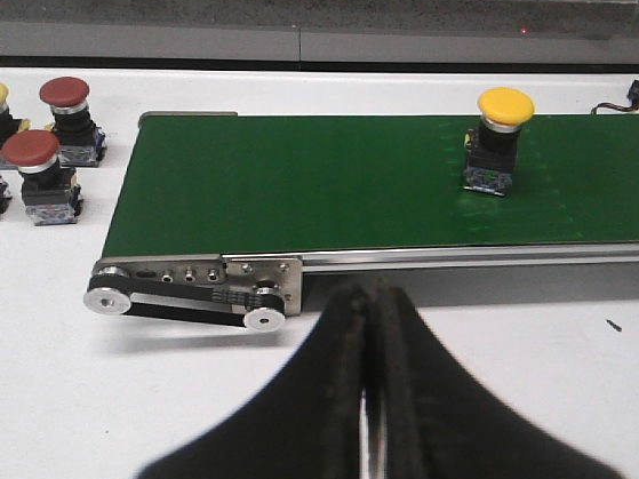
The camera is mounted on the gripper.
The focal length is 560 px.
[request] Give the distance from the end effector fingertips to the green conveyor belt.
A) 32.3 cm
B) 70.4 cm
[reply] A)
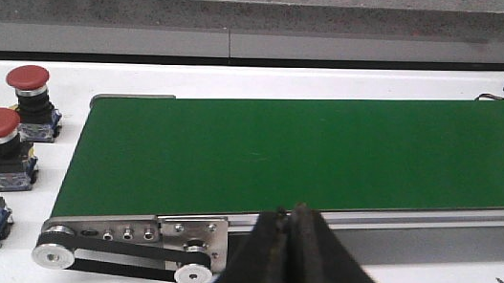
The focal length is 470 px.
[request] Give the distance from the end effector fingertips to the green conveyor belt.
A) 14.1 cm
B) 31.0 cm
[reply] B)
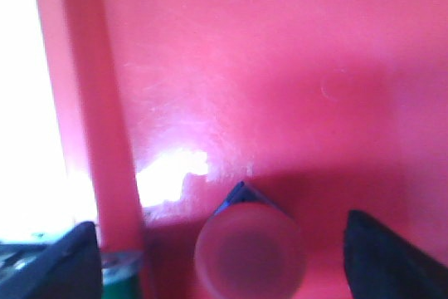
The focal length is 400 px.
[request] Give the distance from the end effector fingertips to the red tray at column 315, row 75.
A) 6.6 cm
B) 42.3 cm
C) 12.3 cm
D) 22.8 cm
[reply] C)
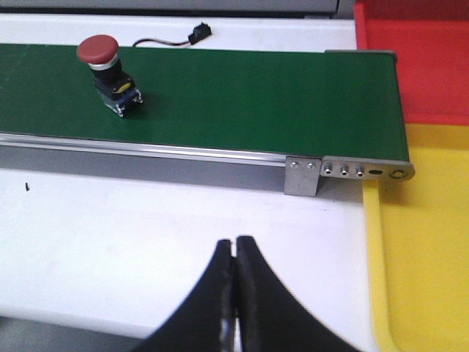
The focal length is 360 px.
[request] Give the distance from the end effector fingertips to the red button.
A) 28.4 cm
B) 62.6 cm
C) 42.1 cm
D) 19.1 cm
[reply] A)
